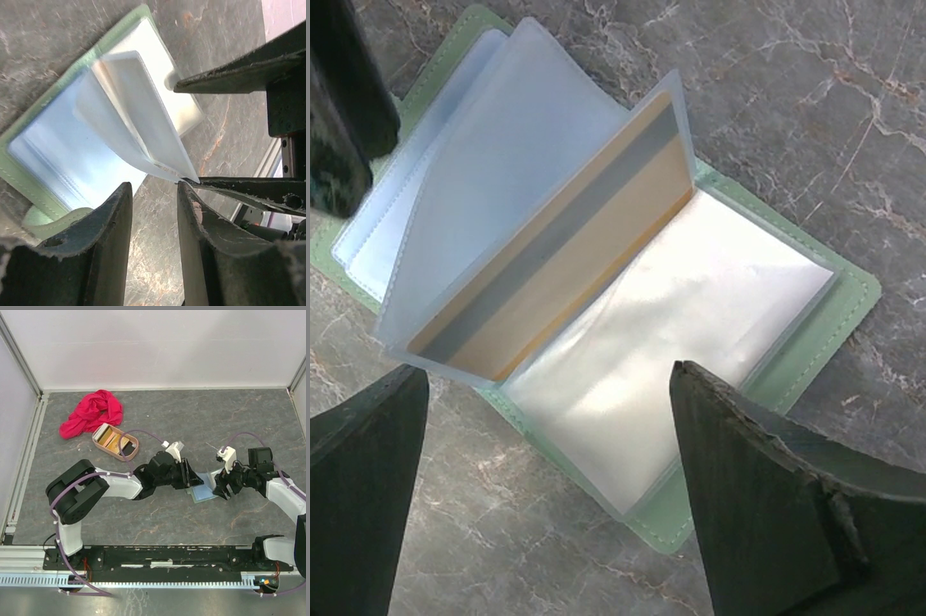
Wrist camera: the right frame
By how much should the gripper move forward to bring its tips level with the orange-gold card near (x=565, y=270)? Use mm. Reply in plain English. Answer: The orange-gold card near (x=565, y=270) lies ahead of the gripper tips, along the gripper axis, by 21 millimeters.
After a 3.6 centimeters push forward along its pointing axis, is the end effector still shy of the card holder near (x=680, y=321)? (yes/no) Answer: No
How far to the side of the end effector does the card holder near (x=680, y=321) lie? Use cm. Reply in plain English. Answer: To be in line with the card holder near (x=680, y=321), the fingertips should slide 4 centimeters to the right.
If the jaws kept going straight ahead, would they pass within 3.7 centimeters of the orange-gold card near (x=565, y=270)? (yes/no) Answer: Yes
